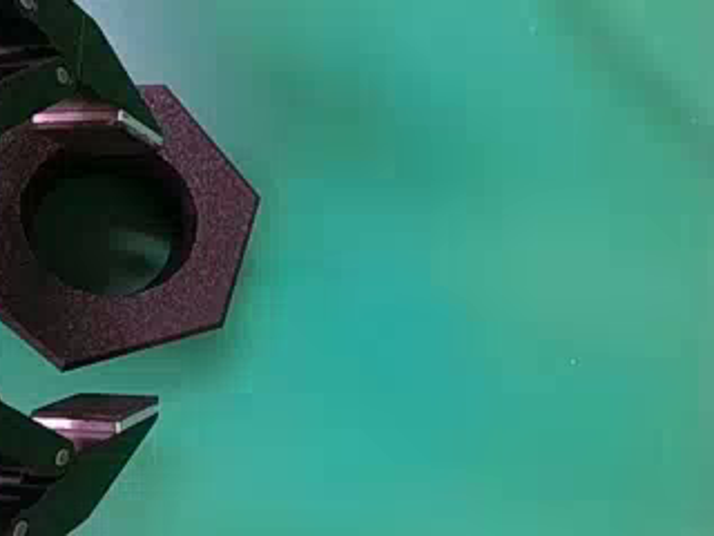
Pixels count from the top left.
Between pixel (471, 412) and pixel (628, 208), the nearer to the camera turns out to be pixel (471, 412).
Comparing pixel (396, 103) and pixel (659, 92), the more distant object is pixel (659, 92).
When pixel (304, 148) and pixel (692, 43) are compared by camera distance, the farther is pixel (692, 43).
